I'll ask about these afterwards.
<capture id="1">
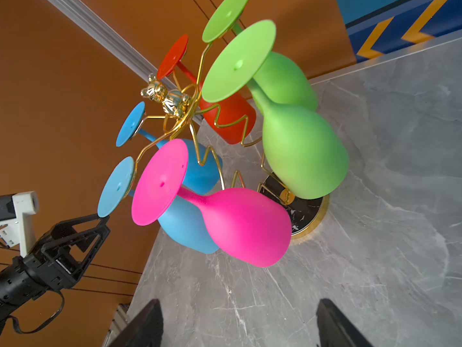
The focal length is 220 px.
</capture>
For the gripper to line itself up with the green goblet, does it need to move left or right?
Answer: right
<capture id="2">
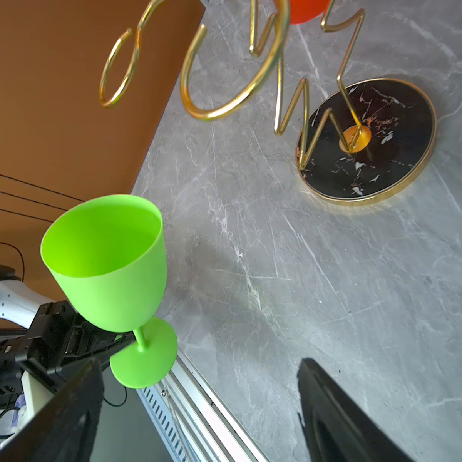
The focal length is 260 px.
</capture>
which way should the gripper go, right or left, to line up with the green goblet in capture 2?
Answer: left
